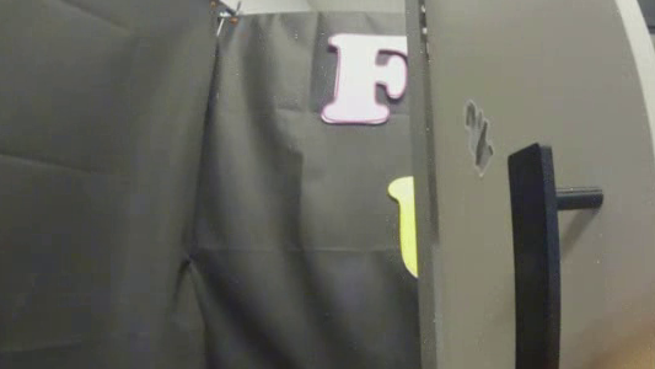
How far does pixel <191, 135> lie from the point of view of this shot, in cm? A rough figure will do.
around 105 cm
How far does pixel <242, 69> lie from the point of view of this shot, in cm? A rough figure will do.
around 115 cm
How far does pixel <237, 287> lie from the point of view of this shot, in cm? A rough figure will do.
around 94 cm
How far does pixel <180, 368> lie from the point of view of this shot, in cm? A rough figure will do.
around 82 cm
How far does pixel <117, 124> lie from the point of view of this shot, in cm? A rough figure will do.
around 84 cm
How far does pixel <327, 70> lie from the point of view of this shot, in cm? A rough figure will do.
around 112 cm
